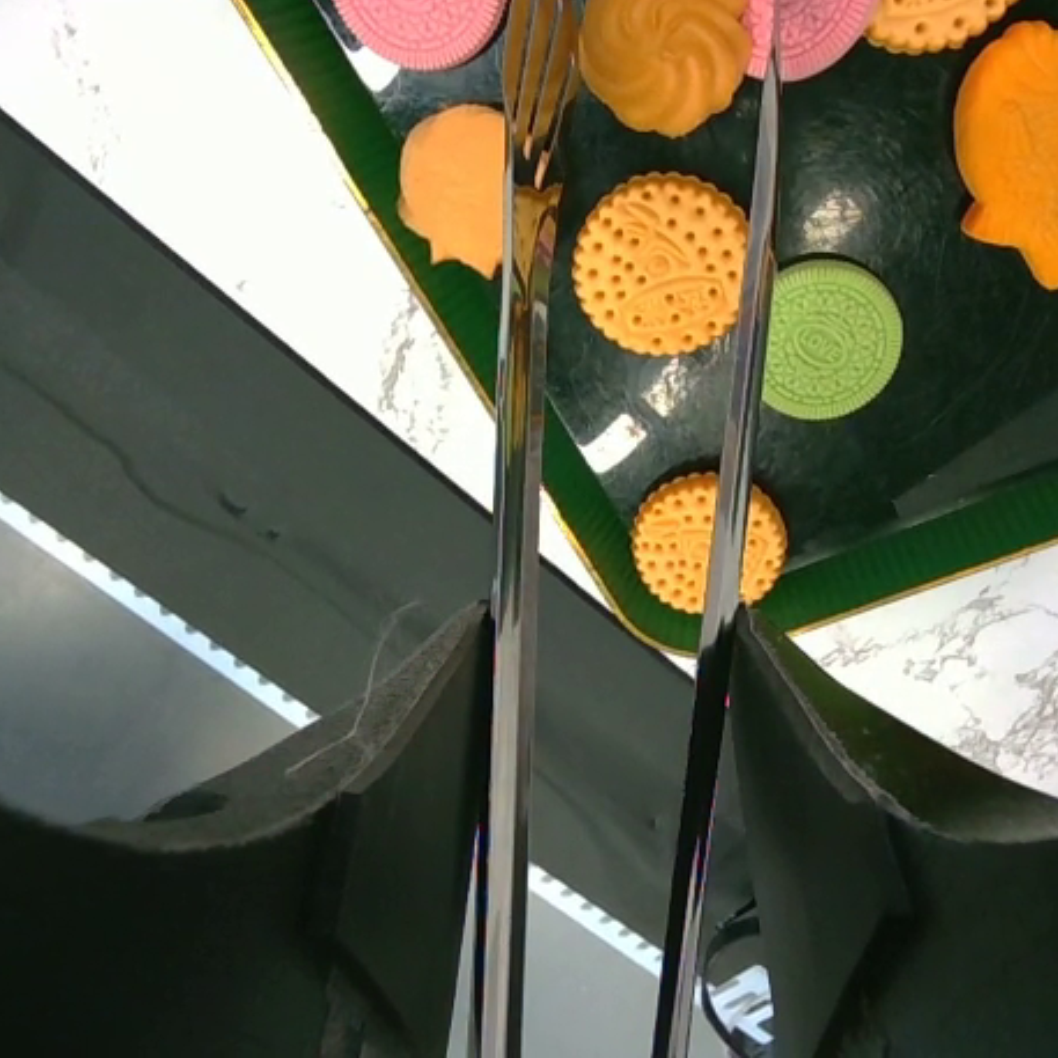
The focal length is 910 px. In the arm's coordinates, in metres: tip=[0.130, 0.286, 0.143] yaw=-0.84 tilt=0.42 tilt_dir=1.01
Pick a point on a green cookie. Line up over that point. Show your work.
Green cookie: at (836, 334)
Going straight down, the gripper lands at: (663, 376)
Gap right in the picture ≈ 0.047 m
Gap up in the picture ≈ 0.017 m
Picture right, in the arm's axes = (cos(yaw), sin(yaw)) = (cos(-0.84), sin(-0.84)) = (0.667, -0.745)
Picture up, in the arm's axes = (-sin(yaw), cos(yaw)) = (0.745, 0.667)
Move = gap right · picture right + gap up · picture up = 0.047 · (0.667, -0.745) + 0.017 · (0.745, 0.667) = (0.044, -0.024) m
Target = tip + move = (0.130, 0.286) + (0.044, -0.024) = (0.174, 0.262) m
Distance to move = √(0.044² + (-0.024)²) = 0.050 m
Already lined up (within 0.02 m)? 0.050 ≥ 0.02, so no
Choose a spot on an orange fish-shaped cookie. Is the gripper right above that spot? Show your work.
Orange fish-shaped cookie: at (1031, 121)
Going straight down, the gripper lands at: (663, 376)
Gap right in the picture ≈ 0.084 m
Gap up in the picture ≈ 0.071 m
Picture right, in the arm's axes = (cos(yaw), sin(yaw)) = (cos(-0.84), sin(-0.84)) = (0.667, -0.745)
Picture up, in the arm's axes = (-sin(yaw), cos(yaw)) = (0.745, 0.667)
Move = gap right · picture right + gap up · picture up = 0.084 · (0.667, -0.745) + 0.071 · (0.745, 0.667) = (0.109, -0.015) m
Target = tip + move = (0.130, 0.286) + (0.109, -0.015) = (0.239, 0.271) m
Distance to move = √(0.109² + (-0.015)²) = 0.110 m
Lined up (within 0.02 m)? 0.110 ≥ 0.02, so no
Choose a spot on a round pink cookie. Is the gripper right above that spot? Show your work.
Round pink cookie: at (424, 5)
Going straight down, the gripper lands at: (663, 376)
Gap right in the picture ≈ -0.060 m
Gap up in the picture ≈ 0.097 m
Picture right, in the arm's axes = (cos(yaw), sin(yaw)) = (cos(-0.84), sin(-0.84)) = (0.667, -0.745)
Picture up, in the arm's axes = (-sin(yaw), cos(yaw)) = (0.745, 0.667)
Move = gap right · picture right + gap up · picture up = -0.060 · (0.667, -0.745) + 0.097 · (0.745, 0.667) = (0.032, 0.109) m
Target = tip + move = (0.130, 0.286) + (0.032, 0.109) = (0.162, 0.395) m
Distance to move = √(0.032² + 0.109²) = 0.114 m
Lined up (within 0.02 m)? 0.114 ≥ 0.02, so no
